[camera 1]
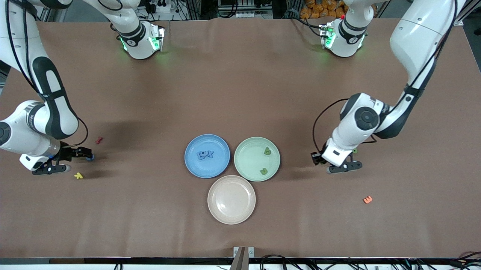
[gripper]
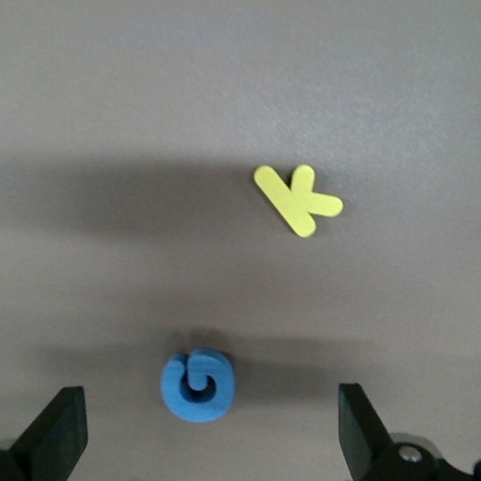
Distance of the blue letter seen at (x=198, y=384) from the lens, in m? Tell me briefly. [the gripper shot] Roughly 0.185 m.
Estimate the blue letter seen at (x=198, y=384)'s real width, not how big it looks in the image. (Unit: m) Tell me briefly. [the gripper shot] Around 0.033 m, I'd say.
